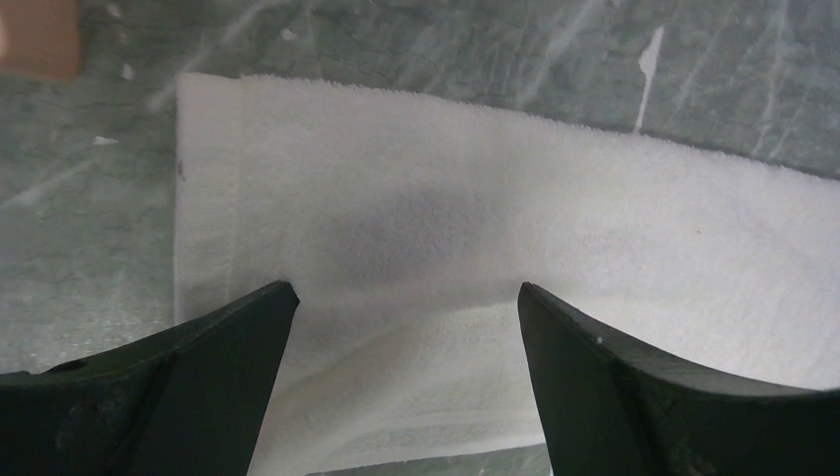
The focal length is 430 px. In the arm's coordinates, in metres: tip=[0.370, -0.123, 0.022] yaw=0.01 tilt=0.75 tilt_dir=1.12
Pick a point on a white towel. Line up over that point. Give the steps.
White towel: pixel (403, 200)
Spot straight below the gripper: (387, 277)
Offset right in the image ≈ 0.006 m
Offset up in the image ≈ 0.029 m
Image right, in the arm's axes = (cos(yaw), sin(yaw)) = (cos(0.01), sin(0.01)) = (1.000, 0.010)
Image up, in the arm's axes = (-sin(yaw), cos(yaw)) = (-0.010, 1.000)
Move = offset right · image right + offset up · image up = 0.006 · (1.000, 0.010) + 0.029 · (-0.010, 1.000) = (0.006, 0.029) m
Goal = tip + move = (0.370, -0.123) + (0.006, 0.029) = (0.376, -0.094) m
Length of the move = √(0.006² + 0.029²) = 0.030 m
Lined up to begin with (within 0.02 m)? 0.030 ≥ 0.02, so no
